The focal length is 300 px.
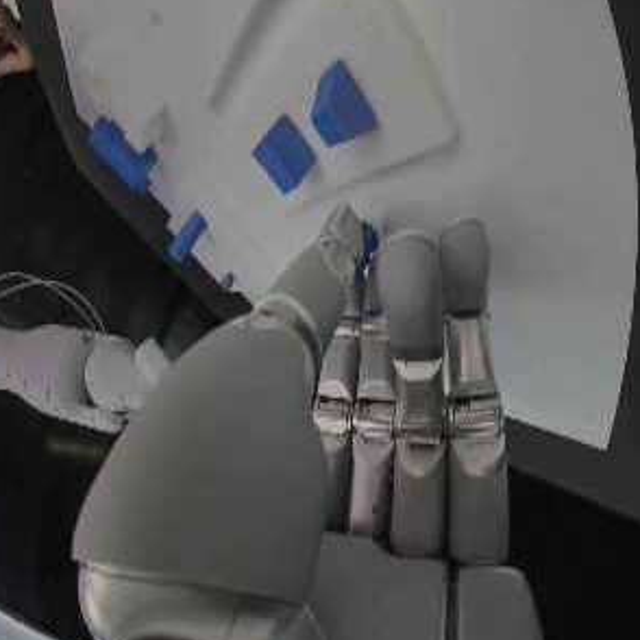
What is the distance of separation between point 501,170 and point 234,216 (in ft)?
0.604

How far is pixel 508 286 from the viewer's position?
112mm

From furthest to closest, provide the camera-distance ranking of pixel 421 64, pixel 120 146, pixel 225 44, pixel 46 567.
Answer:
1. pixel 46 567
2. pixel 120 146
3. pixel 225 44
4. pixel 421 64

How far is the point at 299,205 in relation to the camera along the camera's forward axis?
158 mm

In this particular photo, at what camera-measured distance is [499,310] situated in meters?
0.124

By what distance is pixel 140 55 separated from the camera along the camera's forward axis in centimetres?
12.7

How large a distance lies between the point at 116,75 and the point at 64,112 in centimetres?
36.5

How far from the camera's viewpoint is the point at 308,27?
0.078m

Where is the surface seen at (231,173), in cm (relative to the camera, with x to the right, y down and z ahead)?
(-5.4, -7.6, 17.6)

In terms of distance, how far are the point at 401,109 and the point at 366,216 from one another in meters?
0.057

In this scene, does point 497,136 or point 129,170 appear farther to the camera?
point 129,170

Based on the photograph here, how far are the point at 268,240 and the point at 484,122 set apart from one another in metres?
0.164

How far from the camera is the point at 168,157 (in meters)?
0.211

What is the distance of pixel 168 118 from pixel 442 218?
0.176 m

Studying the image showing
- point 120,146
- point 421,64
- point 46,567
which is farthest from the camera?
point 46,567

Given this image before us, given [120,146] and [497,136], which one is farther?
[120,146]

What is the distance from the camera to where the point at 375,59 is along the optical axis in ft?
0.247

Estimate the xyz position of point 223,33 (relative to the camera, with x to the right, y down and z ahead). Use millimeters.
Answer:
(-36, -95, 97)

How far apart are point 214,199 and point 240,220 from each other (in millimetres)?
26

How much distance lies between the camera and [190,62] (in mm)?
118

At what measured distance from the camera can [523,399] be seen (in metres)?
0.152

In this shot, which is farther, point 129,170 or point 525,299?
point 129,170

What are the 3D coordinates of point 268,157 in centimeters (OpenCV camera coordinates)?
(-1.9, -5.1, 11.0)
